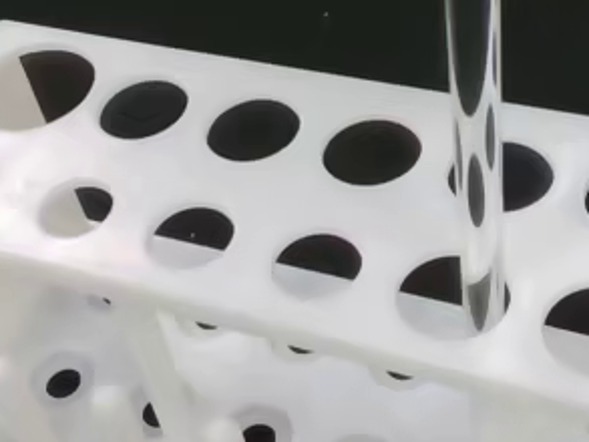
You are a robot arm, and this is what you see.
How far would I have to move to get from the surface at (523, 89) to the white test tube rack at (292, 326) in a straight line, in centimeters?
19.0 centimeters
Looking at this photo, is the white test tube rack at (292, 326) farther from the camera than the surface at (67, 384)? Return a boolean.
false
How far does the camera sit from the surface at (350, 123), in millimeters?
275 millimeters
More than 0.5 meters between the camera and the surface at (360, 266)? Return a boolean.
false
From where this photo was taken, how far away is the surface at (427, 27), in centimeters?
42.5 centimeters
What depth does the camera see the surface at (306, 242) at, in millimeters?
259 millimeters
